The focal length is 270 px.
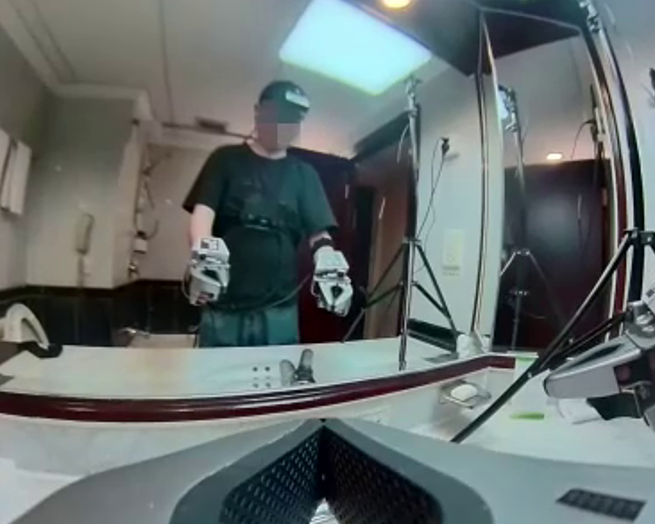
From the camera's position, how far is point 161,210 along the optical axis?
2.08m

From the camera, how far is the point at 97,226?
134.7 cm

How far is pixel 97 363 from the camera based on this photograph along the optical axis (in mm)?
618

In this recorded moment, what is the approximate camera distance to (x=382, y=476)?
66 millimetres

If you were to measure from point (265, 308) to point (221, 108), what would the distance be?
1.65m

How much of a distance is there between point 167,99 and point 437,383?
2239 millimetres

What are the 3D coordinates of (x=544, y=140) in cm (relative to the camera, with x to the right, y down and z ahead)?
(81.2, -47.1, 82.0)

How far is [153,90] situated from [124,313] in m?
1.58

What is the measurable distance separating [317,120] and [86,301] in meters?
2.08

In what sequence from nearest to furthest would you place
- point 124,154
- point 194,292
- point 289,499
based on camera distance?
point 289,499
point 194,292
point 124,154

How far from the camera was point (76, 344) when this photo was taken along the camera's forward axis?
1274mm

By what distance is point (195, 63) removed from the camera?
1353 millimetres

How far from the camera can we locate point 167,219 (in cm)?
210.3

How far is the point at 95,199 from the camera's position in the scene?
1.34m

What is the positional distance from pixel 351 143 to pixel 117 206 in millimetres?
1940

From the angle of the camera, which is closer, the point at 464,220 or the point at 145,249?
the point at 464,220

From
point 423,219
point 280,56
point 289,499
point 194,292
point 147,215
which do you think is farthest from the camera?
point 147,215

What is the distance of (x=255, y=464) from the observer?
0.07m

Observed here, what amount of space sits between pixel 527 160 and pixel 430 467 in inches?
46.33

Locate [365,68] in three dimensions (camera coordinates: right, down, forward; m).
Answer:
(0.135, -0.680, 0.842)

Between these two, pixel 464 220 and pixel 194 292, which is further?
pixel 464 220

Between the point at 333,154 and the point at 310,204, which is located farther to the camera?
the point at 333,154

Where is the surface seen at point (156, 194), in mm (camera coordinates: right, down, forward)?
(-1445, -599, 2049)
